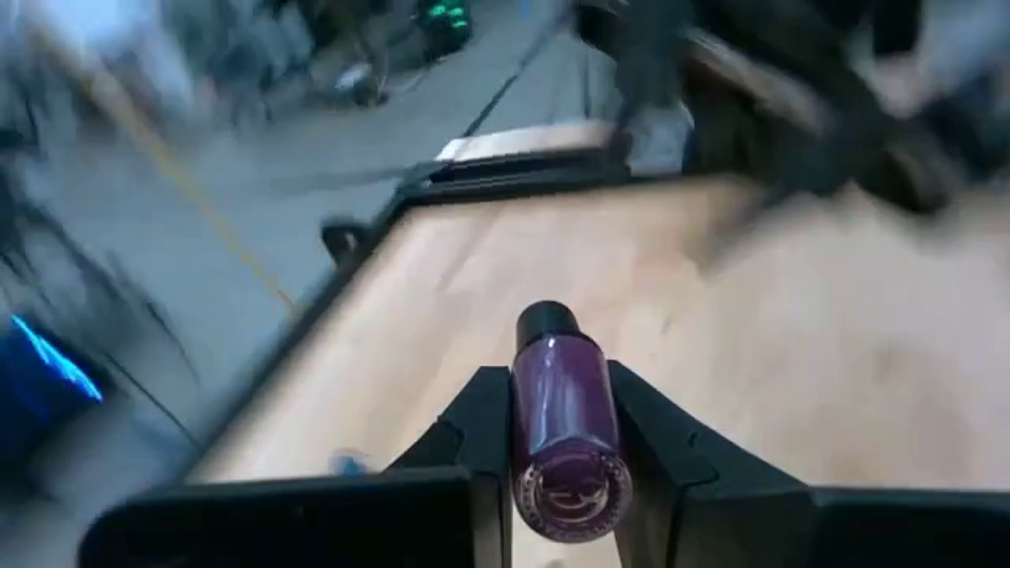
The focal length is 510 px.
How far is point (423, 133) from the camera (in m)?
3.289
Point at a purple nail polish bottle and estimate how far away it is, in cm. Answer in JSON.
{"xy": [559, 425], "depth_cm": 7.3}
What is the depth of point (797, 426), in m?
0.287
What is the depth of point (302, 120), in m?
4.397
